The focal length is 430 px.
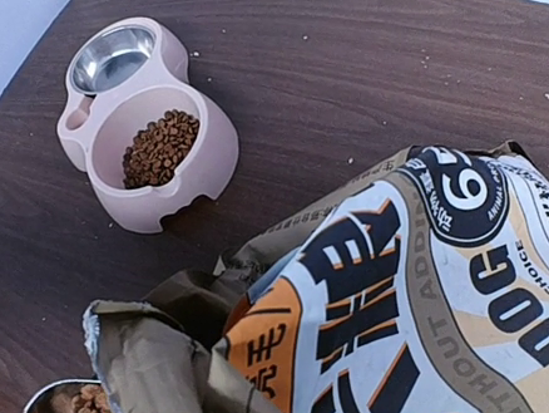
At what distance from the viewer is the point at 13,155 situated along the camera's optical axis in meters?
0.518

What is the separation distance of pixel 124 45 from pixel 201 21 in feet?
0.365

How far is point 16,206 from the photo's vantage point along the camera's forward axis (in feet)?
1.551

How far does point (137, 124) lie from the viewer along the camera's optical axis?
44.4cm

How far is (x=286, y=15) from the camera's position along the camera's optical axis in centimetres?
49.8

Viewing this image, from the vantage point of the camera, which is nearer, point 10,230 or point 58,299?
point 58,299

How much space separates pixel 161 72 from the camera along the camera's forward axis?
0.430m

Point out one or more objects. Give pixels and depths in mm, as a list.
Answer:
- pink double-basin feeder (169,202): 377 mm
- steel bowl (113,55): 483 mm
- dark brown wooden table (351,58): 442 mm

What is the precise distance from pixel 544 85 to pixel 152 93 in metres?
0.416

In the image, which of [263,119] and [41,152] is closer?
[263,119]

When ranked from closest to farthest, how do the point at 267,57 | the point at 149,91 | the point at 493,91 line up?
the point at 493,91 < the point at 149,91 < the point at 267,57

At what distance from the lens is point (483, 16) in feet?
1.409

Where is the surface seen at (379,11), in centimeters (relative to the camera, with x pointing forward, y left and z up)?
(46.7, -12.8, 23.3)

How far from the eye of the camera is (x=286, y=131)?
42.0cm

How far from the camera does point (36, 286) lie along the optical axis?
1.354 ft

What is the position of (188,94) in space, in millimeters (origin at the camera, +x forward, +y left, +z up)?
(406, 85, 111)

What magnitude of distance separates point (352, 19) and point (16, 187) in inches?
18.71

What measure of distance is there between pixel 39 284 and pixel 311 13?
452mm
